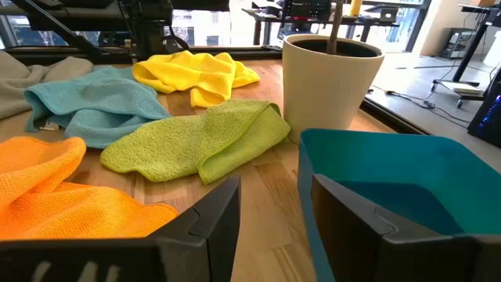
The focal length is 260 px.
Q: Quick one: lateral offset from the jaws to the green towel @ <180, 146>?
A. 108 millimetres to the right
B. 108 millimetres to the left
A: B
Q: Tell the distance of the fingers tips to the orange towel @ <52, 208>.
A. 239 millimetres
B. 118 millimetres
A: A
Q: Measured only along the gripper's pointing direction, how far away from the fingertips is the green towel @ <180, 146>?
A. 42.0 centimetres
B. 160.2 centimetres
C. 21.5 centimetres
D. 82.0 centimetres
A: C
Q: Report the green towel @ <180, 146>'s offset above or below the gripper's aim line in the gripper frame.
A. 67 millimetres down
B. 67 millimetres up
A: A
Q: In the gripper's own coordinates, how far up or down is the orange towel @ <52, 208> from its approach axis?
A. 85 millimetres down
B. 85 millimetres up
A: A
